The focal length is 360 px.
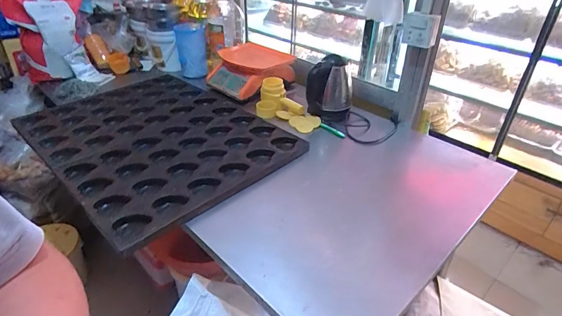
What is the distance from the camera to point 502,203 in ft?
5.952

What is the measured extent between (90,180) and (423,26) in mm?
1003

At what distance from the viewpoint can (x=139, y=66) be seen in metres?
1.696

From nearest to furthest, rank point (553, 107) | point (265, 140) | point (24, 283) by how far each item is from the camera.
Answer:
1. point (24, 283)
2. point (265, 140)
3. point (553, 107)

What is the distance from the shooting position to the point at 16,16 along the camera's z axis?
137.8 cm

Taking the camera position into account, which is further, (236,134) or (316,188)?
(236,134)

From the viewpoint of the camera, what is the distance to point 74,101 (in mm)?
1357

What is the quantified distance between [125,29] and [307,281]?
1.579 m

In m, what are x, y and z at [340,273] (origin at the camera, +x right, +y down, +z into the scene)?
(0.123, 0.242, 0.747)

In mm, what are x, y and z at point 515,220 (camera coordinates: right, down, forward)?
(1169, 310, 1787)

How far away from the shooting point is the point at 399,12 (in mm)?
2377

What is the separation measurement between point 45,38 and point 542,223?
92.54 inches

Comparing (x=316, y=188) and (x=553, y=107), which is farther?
(x=553, y=107)

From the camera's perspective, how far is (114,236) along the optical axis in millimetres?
773

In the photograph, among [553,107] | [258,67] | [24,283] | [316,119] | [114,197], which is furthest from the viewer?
[553,107]

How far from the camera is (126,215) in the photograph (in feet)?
2.727

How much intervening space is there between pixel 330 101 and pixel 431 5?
0.433 meters

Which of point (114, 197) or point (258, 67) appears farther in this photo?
point (258, 67)

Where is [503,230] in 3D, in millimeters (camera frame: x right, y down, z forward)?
(1145, 375, 1840)

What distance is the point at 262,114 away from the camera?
129.6 cm

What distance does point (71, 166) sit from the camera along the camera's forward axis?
1010 mm

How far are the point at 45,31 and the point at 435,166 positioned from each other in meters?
1.543

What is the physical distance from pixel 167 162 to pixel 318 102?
0.563m
